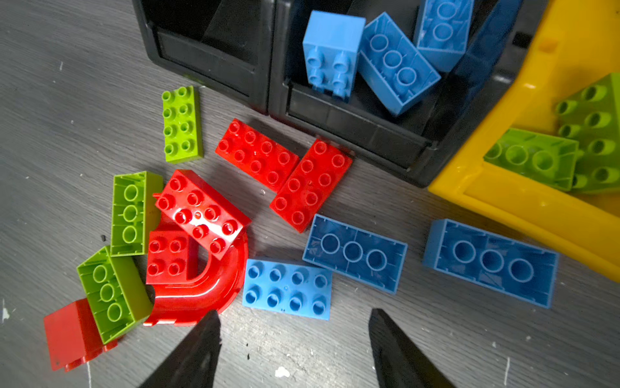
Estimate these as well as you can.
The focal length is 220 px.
Question: With the photo rotated by two full turns, is the blue rectangular studded plastic brick at pixel <500, 263> to the left or right of the lime green lego at pixel <115, 290>? Return JSON.
Answer: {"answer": "right"}

Question: To move the view from the lime green lego at pixel <115, 290> over to the blue rectangular studded plastic brick at pixel <500, 263>, should the frame pan left or right? Return JSON.
Answer: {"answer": "right"}

